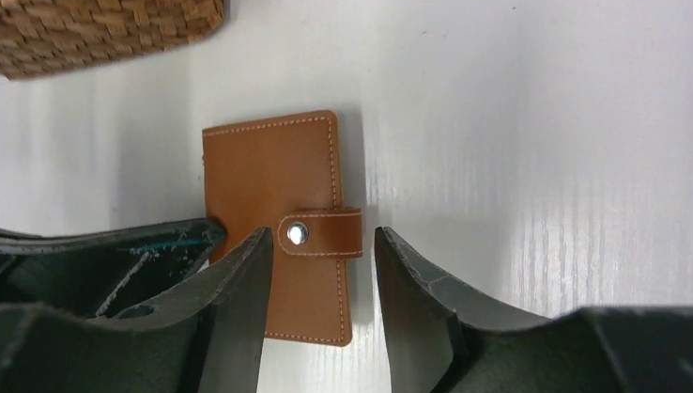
How far is pixel (14, 219) from where the picture was taken? No need to be exact. roughly 11 inches
Camera distance of pixel (150, 6)? No need to be exact. roughly 7 inches
Estimate the camera's range to pixel (417, 40). No need to be exact. roughly 7 inches
